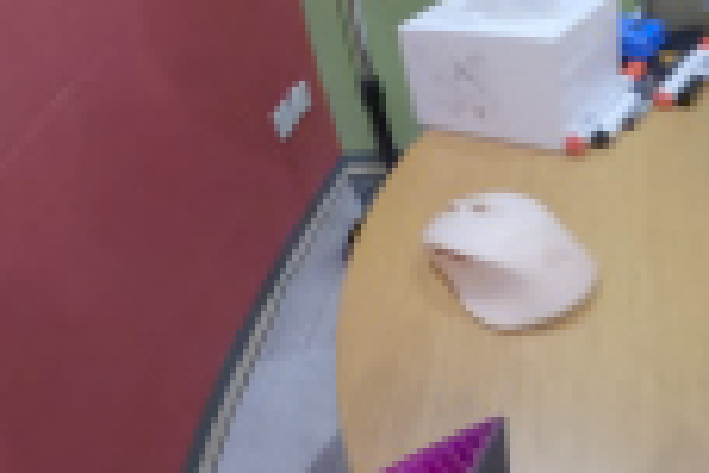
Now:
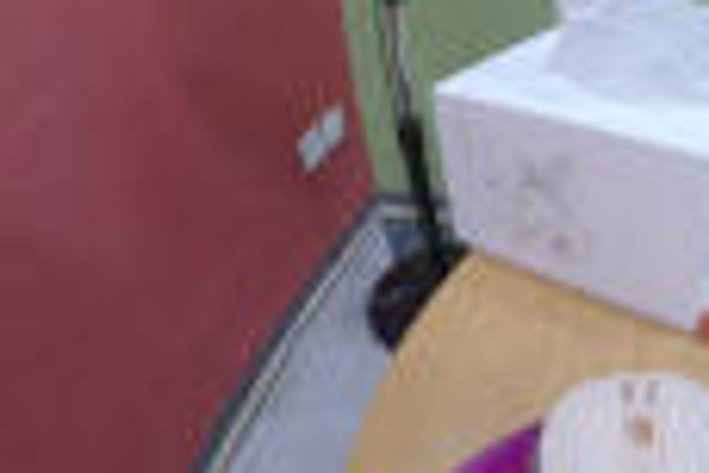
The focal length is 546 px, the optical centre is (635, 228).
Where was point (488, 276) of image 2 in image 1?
[438, 140]
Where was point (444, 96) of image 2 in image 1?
[405, 33]
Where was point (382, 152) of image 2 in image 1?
[345, 116]
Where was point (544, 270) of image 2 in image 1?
[472, 129]
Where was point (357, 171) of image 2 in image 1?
[324, 136]
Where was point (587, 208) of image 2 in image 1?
[492, 83]
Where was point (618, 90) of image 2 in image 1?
[505, 14]
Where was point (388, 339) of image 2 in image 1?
hidden
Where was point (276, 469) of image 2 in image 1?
[278, 406]
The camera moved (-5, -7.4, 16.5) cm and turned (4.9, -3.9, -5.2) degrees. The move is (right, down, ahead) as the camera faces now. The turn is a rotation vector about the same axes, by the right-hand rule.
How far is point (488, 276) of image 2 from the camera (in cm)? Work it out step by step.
Same point in image 1: (438, 140)
Lens distortion: too large to triangulate
Depth: about 27.7 cm
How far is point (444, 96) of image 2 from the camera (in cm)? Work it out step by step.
Same point in image 1: (405, 33)
Lens distortion: too large to triangulate
Depth: about 24.3 cm
